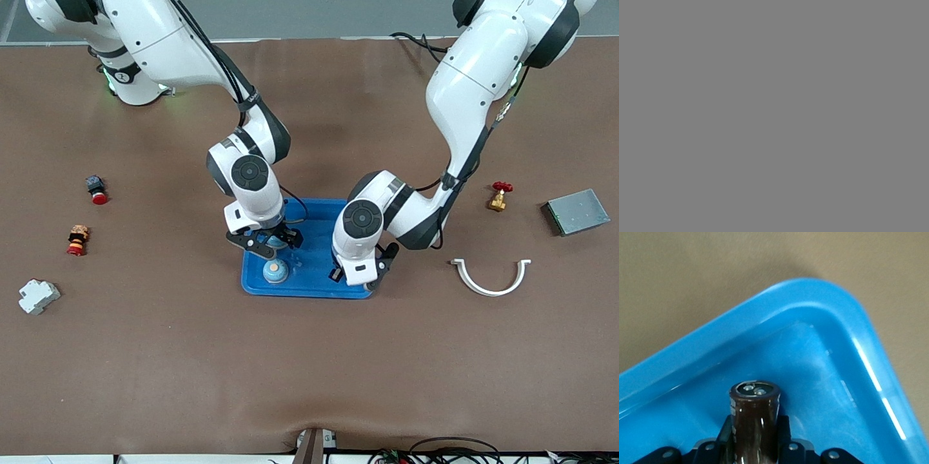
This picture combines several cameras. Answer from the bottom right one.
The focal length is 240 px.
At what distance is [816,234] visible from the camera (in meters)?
0.14

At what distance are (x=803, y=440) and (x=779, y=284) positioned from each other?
0.325ft

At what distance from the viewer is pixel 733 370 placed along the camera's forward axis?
0.500ft

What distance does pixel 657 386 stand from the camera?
13.3 centimetres

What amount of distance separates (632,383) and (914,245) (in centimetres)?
18.0

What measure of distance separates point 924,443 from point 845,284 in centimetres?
10.1

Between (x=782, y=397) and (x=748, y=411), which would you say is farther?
(x=782, y=397)

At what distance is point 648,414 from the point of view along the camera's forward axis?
0.16 metres

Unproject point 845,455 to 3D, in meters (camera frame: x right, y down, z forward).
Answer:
(0.034, 0.050, 0.109)

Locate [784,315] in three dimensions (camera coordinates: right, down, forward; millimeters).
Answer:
(5, -17, 123)

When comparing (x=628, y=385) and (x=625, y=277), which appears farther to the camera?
(x=625, y=277)

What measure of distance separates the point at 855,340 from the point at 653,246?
0.13 metres

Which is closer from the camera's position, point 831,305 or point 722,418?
point 831,305

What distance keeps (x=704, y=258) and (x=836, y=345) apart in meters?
0.10

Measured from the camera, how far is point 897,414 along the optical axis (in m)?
0.12

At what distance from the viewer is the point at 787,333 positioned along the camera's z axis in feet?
0.48

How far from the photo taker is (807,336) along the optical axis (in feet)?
0.49

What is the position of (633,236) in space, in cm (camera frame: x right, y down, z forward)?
(-8.6, -6.7, 14.1)

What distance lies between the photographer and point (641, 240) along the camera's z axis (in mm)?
141

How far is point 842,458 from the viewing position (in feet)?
0.35

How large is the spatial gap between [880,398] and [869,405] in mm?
22
